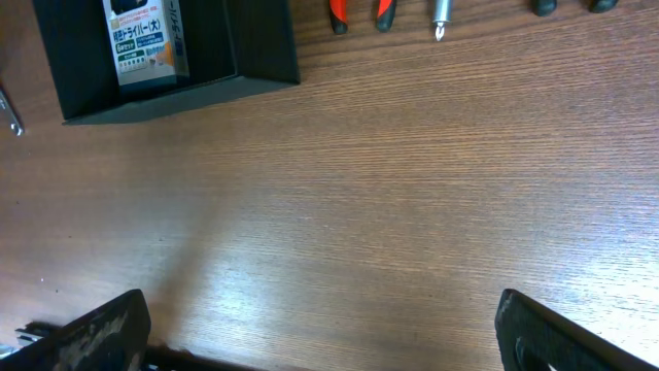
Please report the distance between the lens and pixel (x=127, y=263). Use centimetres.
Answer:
42.1 centimetres
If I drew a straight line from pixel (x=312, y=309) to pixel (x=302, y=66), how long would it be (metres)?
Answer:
0.227 metres
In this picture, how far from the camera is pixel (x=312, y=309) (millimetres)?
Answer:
326 millimetres
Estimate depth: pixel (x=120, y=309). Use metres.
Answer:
0.078 metres
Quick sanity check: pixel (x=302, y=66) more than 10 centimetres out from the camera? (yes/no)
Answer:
Yes
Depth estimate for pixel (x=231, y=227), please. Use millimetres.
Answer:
346 millimetres
